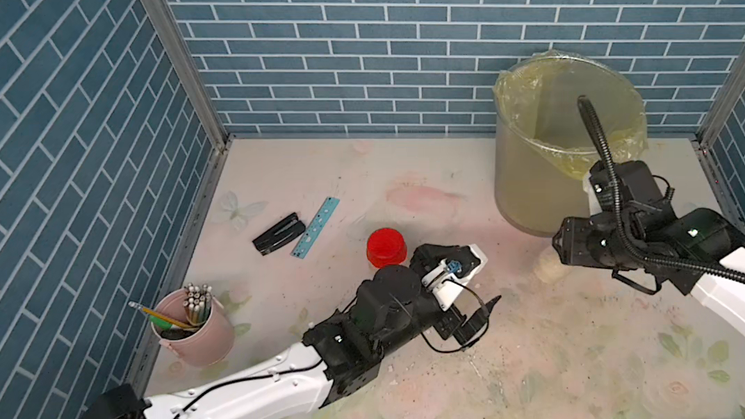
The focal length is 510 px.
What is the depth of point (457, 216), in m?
1.094
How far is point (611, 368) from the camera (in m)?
0.884
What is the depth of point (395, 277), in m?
0.605
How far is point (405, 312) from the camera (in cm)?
59.8
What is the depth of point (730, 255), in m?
0.503
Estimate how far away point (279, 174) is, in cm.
115.8
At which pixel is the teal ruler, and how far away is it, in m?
(318, 224), 1.074 m
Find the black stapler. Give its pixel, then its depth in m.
(287, 229), 1.030 m
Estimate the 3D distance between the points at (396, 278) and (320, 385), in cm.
14.0
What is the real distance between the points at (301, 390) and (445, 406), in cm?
37.5
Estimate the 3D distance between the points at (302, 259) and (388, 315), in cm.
48.3
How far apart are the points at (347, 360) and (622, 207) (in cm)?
35.7
